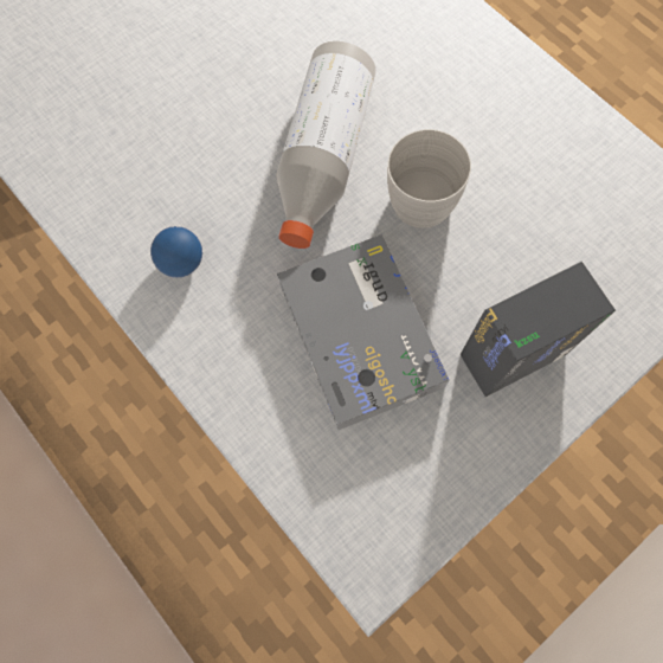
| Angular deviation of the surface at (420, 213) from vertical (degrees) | 5 |
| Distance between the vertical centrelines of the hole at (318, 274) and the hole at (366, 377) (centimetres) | 10.5 |
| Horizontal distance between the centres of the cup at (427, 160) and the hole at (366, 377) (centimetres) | 19.4 |
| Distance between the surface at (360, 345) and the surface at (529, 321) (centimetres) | 15.4 |
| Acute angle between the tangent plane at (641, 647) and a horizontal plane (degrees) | 90 |
